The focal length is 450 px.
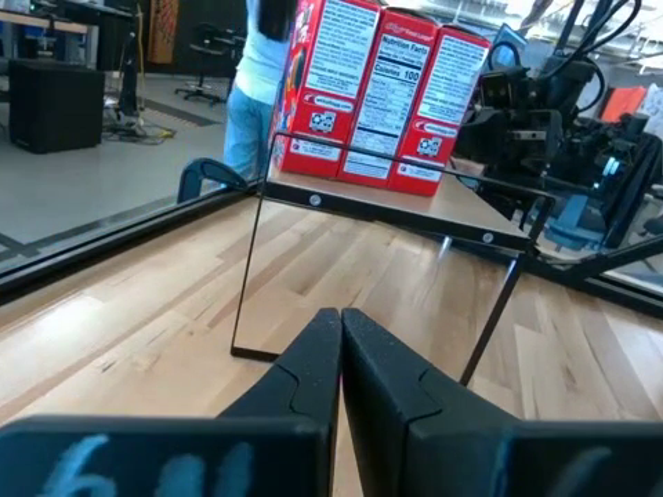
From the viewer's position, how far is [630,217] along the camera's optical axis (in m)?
2.717

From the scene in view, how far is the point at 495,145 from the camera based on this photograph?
54.9 centimetres

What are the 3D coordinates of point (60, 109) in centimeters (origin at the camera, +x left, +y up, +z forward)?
(186.7, 95.5, 295.4)

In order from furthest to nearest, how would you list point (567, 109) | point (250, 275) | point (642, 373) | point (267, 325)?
point (567, 109) > point (642, 373) > point (250, 275) > point (267, 325)

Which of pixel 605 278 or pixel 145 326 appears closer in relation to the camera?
pixel 145 326

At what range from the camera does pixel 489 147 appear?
0.550 m

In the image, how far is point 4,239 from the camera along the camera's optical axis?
6.339 feet

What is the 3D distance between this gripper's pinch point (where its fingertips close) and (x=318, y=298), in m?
0.365

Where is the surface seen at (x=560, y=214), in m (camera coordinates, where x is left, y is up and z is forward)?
(-1.425, 0.211, 2.878)

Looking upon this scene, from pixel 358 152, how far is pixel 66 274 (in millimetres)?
280

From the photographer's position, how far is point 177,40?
184.32 inches

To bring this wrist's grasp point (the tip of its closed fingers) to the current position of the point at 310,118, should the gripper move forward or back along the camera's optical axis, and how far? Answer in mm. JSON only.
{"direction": "forward", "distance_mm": 204}

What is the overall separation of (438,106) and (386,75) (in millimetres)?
48

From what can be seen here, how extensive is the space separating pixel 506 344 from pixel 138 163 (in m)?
3.299

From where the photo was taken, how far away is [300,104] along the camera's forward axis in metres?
0.308

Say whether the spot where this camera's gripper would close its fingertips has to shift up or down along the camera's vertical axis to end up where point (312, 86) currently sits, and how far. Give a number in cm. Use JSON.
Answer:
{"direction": "up", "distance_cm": 13.0}

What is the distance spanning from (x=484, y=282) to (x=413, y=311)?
0.183m

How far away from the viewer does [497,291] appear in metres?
0.619

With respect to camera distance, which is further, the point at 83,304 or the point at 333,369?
the point at 83,304

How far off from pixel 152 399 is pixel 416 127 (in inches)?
10.52

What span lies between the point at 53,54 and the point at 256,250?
12.950 ft

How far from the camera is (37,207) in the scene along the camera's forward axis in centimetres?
225.2

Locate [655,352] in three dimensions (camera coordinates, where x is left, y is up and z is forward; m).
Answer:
(-0.398, -0.129, 0.570)

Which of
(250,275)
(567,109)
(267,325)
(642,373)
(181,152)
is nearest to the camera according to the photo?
(267,325)

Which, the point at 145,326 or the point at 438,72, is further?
the point at 145,326

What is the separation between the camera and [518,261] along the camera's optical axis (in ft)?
1.141

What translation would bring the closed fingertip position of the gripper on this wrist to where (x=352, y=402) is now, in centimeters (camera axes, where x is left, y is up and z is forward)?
(-0.1, -1.1, -2.1)
